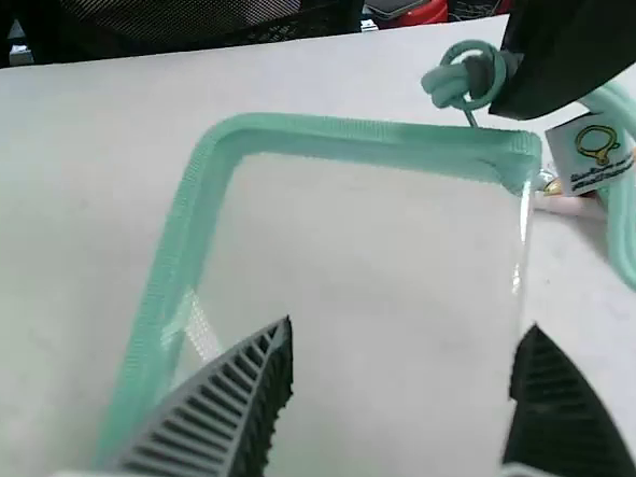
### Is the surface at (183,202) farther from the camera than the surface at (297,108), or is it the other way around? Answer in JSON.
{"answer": "surface at (297,108)"}

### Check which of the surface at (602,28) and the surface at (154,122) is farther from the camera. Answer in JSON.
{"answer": "surface at (154,122)"}

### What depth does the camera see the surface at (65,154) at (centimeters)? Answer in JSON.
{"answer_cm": 34.7}

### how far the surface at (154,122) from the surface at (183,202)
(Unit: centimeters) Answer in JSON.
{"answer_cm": 21.3}

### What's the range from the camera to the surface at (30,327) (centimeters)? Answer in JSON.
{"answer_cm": 25.1}

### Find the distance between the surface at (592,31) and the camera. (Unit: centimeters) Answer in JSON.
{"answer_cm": 11.7}

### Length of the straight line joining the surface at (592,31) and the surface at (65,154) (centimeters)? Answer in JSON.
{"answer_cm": 33.7}

